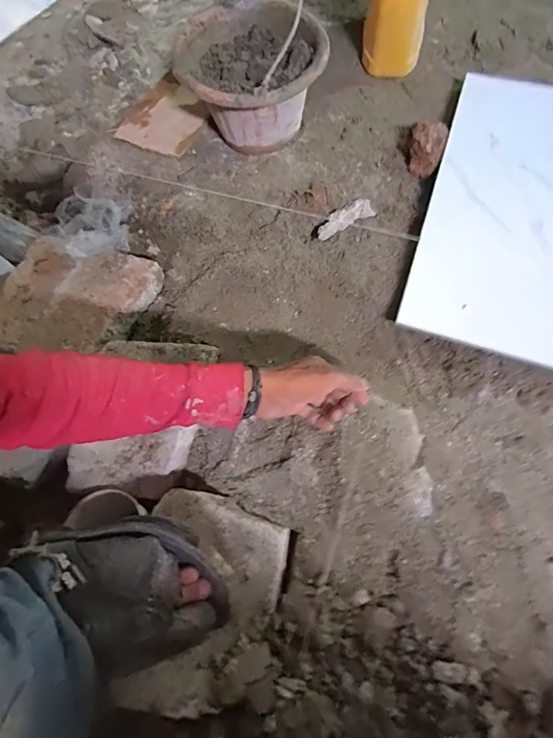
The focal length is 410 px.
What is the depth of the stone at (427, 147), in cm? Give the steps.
Edges: (432, 122), (417, 178)
Real span ~ 10.3 cm
Span in the image = sqrt((432 - 417)**2 + (178 - 122)**2) = 58 px
Distance = focal length * real span / span in the image = 410 * 10.3 / 58 = 72.8 cm
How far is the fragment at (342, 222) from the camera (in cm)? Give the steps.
Edges: (315, 233), (371, 205)
Real span ~ 10.4 cm
Span in the image = sqrt((371 - 315)**2 + (233 - 205)**2) = 63 px
Distance = focal length * real span / span in the image = 410 * 10.4 / 63 = 67.7 cm
